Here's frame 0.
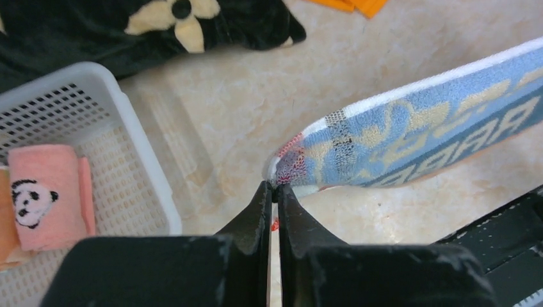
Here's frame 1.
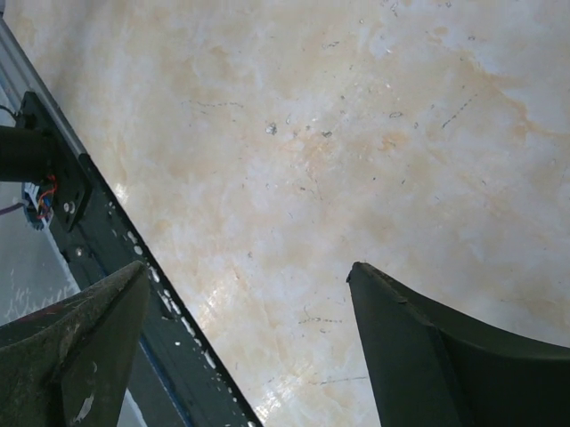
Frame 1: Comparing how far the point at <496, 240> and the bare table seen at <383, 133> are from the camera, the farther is the bare table seen at <383, 133>.
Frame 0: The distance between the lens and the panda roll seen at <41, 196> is 34.2 centimetres.
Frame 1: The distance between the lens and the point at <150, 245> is 34.7 centimetres.
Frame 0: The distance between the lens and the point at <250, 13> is 39.7 centimetres.
